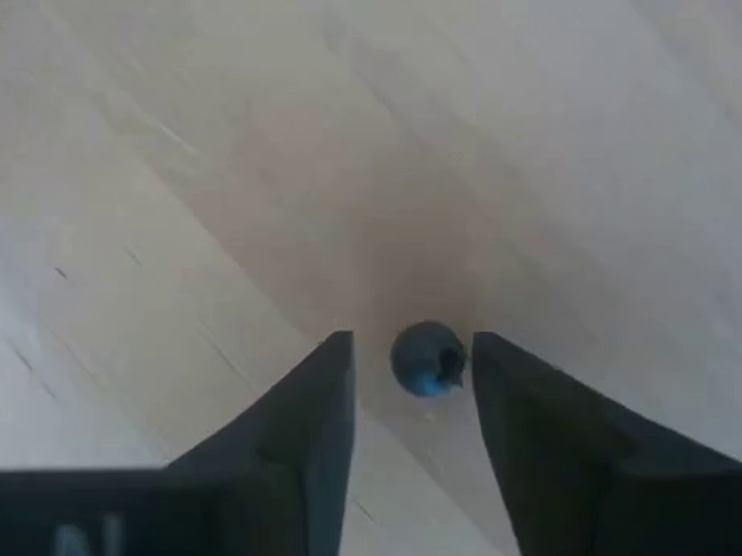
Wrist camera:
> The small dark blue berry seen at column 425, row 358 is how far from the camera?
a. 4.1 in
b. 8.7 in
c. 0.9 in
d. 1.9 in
a
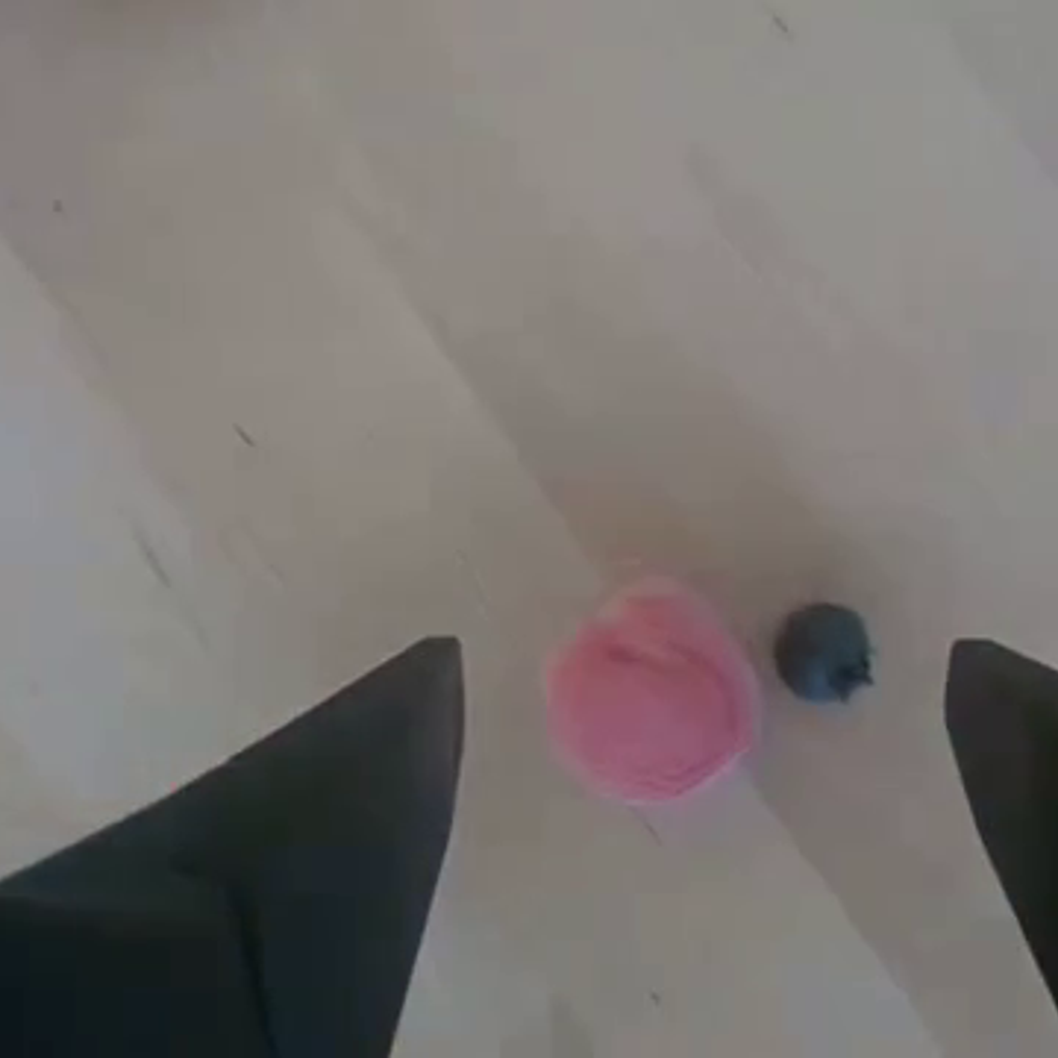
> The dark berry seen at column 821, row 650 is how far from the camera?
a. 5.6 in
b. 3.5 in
a
